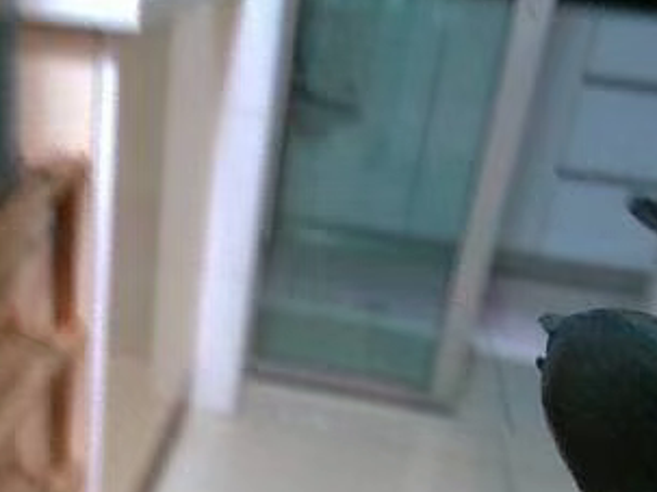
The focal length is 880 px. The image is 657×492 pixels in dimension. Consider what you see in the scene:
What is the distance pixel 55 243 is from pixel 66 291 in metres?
0.05

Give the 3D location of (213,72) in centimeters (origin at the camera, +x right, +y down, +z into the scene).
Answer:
(-15.1, -22.6, 113.9)

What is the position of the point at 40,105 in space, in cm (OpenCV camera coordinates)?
(-27.4, -13.5, 80.5)

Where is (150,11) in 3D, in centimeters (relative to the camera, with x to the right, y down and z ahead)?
(-16.6, -21.9, 80.6)

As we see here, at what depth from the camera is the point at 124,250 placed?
2.951ft

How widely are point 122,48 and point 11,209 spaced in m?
0.20

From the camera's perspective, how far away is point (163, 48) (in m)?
0.91

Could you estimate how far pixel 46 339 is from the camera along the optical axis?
843mm

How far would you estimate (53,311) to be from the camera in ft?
2.80

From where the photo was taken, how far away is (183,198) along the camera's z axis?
1.10 m

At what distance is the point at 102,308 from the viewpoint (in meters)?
0.88

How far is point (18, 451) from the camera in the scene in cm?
84.0

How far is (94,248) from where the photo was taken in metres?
0.85

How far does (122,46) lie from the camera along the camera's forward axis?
0.80 m
